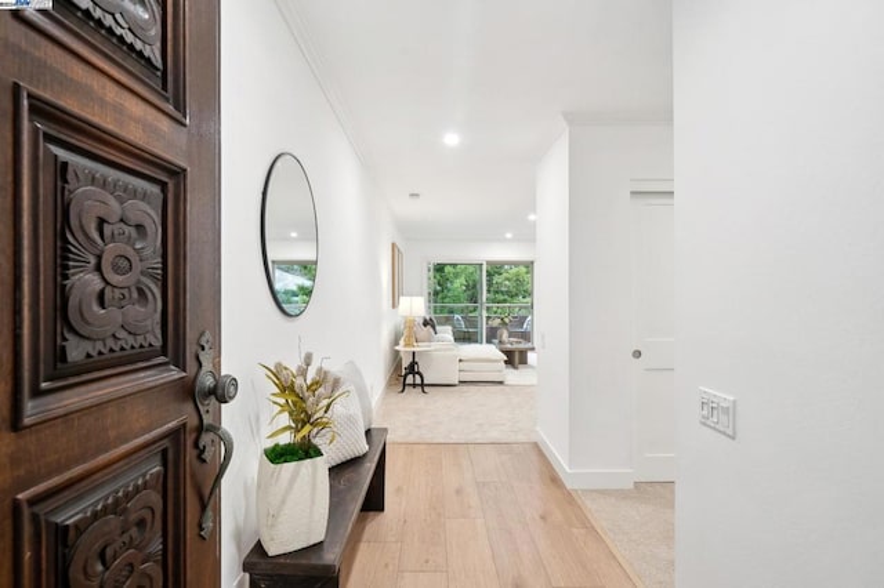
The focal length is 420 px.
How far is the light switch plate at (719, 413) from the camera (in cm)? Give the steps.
Endpoints: (699, 389), (734, 439)
Real size ≈ 18.0 cm
Apparent size = √((734 - 699)² + (439 - 389)²) = 61 px
Distance from the camera = focal length × real size / apparent size = 420 × 18.0 / 61 = 123.9 cm
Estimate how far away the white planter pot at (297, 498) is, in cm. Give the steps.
Endpoints: (293, 461), (293, 552)
Real size ≈ 30.0 cm
Apparent size = 552 - 461 = 91 px
Distance from the camera = focal length × real size / apparent size = 420 × 30.0 / 91 = 138.5 cm
